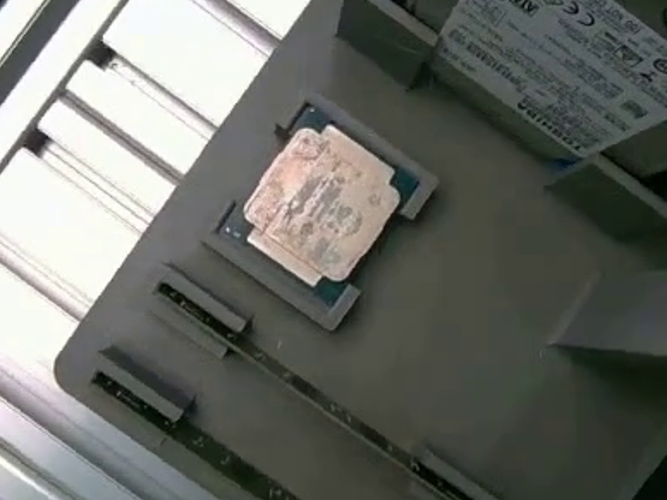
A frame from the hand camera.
- the silver hard drive at pixel (595, 18) distance from lens: 16.4cm.
- the bare processor chip at pixel (324, 207) range from camera: 23.2cm.
- point (408, 411) depth estimate: 24.2cm.
- 3D dist the bare processor chip at pixel (324, 207) to the silver hard drive at pixel (595, 18): 10.1cm.
